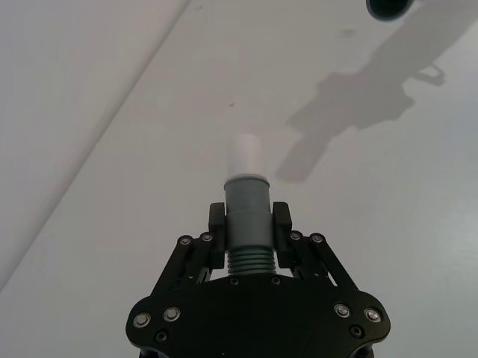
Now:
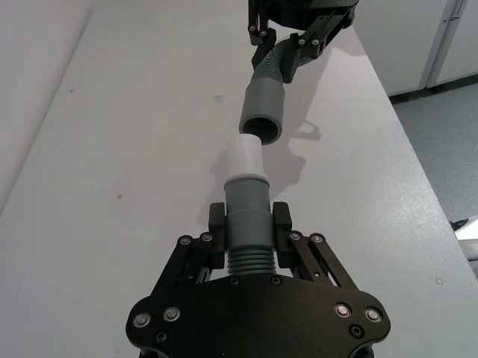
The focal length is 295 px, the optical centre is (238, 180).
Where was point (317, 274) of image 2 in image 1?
on the gripper
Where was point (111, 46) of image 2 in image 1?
out of view
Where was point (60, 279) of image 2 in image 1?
[174, 161]
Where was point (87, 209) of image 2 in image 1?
[204, 111]
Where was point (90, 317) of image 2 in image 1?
[194, 197]
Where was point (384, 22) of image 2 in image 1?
out of view
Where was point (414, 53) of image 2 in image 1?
out of view
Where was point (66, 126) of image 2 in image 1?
[194, 39]
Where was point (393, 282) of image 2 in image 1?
out of view
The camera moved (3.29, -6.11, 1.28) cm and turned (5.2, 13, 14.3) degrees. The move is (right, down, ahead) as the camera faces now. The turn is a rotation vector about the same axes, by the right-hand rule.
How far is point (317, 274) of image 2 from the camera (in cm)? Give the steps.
Match in image 1: it moves with the camera, so can't triangulate
Depth ≈ 12.8 cm
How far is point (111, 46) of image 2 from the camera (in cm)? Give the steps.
Match in image 1: out of view, so can't triangulate
Depth ≈ 50.9 cm
